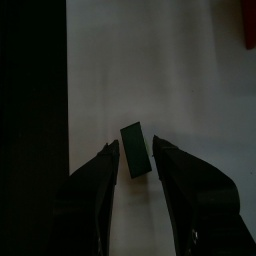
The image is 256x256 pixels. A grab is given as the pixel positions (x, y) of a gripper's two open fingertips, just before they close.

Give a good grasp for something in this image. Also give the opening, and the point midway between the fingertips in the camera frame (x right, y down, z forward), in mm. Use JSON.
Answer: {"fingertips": [[118, 159], [155, 143]], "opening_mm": 43, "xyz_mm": [8, 19, 173]}

